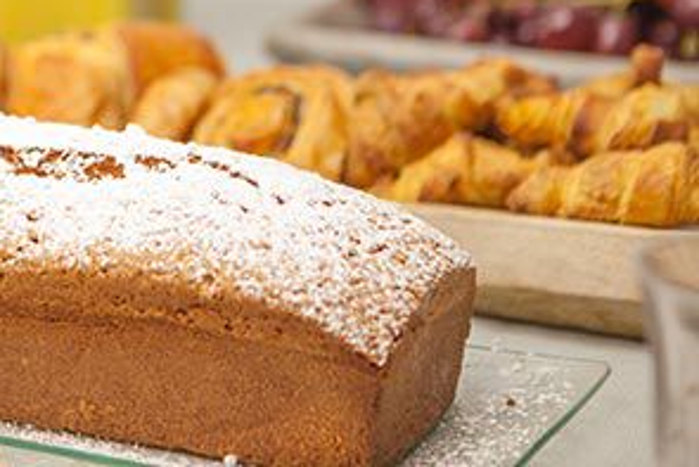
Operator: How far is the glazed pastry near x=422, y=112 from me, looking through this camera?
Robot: 161.7 cm
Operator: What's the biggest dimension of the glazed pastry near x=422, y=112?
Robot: 9.6 cm
